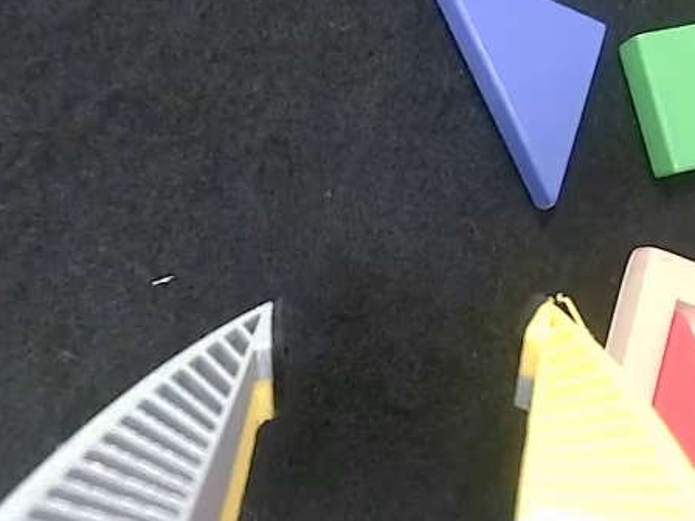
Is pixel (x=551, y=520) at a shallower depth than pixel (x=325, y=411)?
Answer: yep
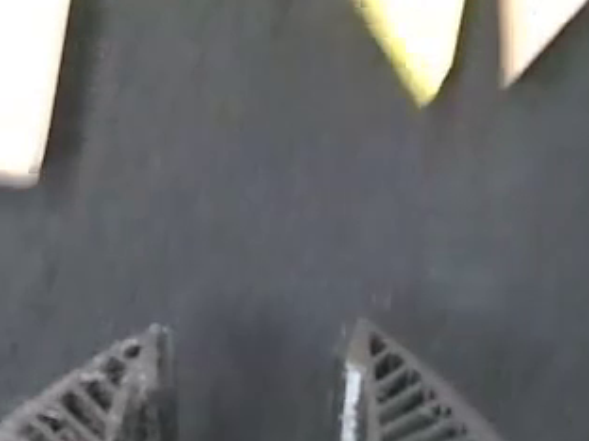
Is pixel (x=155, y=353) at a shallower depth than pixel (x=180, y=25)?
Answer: yep
